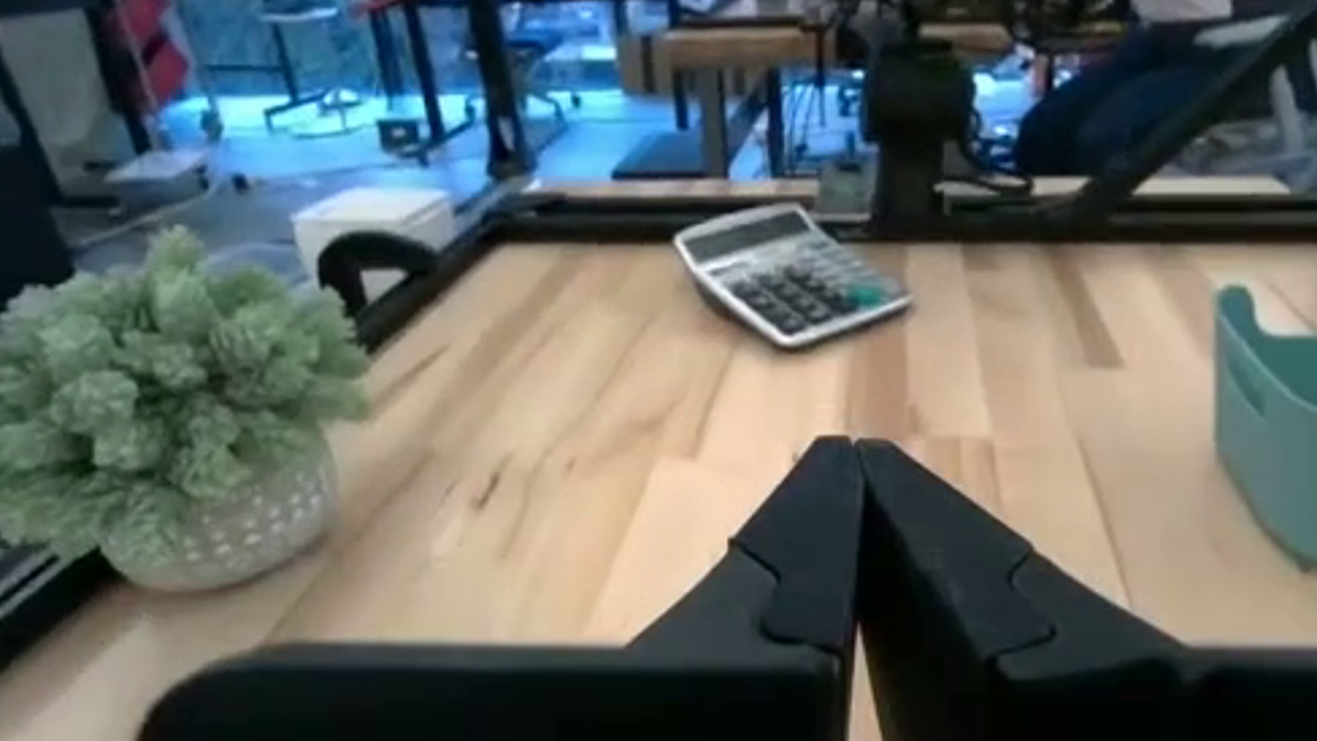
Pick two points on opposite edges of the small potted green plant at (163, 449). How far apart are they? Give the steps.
Real size ≈ 13.8 cm
Opposite edges: (88, 275), (222, 585)
Apparent size = √((222 - 88)² + (585 - 275)²) = 338 px
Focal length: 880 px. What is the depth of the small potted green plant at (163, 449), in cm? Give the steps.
Distance from the camera = focal length × real size / apparent size = 880 × 13.8 / 338 = 35.9 cm
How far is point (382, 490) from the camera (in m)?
0.452
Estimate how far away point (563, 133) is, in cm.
461.7
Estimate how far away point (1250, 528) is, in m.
0.395
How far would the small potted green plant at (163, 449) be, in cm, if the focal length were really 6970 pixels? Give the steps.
Distance from the camera = focal length × real size / apparent size = 6970 × 13.8 / 338 = 284.6 cm
